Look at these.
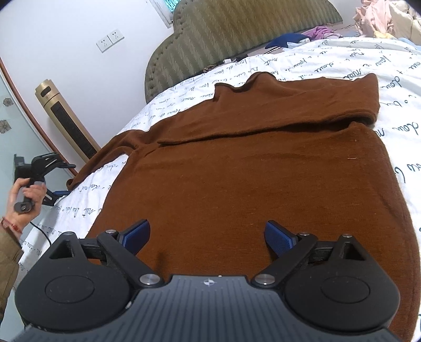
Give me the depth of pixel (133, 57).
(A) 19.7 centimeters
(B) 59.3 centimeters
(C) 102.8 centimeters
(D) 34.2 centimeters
(C)
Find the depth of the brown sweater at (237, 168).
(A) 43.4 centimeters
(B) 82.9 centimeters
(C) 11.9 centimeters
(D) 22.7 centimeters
(D)
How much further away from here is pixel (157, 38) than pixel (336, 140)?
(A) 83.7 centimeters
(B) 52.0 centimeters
(A)
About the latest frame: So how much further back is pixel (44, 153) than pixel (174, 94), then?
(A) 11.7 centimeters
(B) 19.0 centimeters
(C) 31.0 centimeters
(C)
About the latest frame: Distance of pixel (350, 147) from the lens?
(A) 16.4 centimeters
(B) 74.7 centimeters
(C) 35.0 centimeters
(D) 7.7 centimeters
(A)
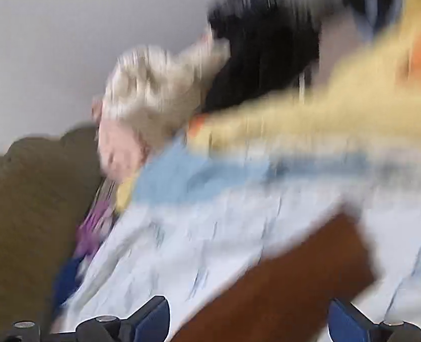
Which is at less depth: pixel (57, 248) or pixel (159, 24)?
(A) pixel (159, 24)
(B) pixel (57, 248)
(B)
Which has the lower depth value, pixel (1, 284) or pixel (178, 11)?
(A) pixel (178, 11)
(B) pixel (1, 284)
(B)
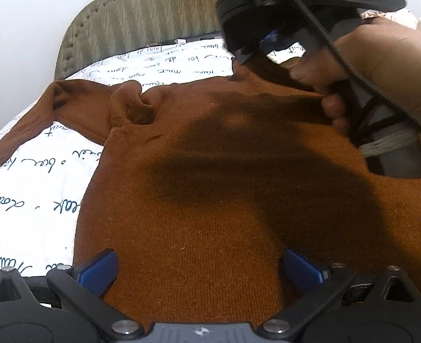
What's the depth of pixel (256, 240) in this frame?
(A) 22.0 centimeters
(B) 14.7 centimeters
(B)
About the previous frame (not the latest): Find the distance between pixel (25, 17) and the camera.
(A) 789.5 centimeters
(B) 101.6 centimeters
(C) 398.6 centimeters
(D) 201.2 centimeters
(D)
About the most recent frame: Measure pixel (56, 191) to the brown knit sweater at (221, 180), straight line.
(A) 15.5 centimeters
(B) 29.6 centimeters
(A)
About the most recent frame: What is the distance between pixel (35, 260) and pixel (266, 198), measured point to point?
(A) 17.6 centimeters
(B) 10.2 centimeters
(A)
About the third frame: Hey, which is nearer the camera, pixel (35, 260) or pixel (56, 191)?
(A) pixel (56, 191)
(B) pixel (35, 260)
(B)
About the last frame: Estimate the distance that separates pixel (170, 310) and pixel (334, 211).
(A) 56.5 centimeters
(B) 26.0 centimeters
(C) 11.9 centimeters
(C)
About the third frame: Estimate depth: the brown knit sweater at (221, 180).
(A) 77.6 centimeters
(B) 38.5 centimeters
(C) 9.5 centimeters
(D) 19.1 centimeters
(D)
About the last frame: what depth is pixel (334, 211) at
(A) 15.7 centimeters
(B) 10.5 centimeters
(A)
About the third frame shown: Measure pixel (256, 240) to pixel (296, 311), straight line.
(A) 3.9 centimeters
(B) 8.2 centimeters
(B)
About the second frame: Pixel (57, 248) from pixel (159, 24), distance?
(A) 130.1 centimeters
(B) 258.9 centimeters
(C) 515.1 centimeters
(A)
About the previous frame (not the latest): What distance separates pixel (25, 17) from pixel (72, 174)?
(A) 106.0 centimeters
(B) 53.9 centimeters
(A)
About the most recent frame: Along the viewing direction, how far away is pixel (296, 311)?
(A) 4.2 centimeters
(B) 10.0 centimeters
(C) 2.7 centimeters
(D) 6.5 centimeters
(D)
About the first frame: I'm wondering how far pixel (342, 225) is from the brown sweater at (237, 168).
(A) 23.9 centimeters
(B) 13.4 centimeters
(B)
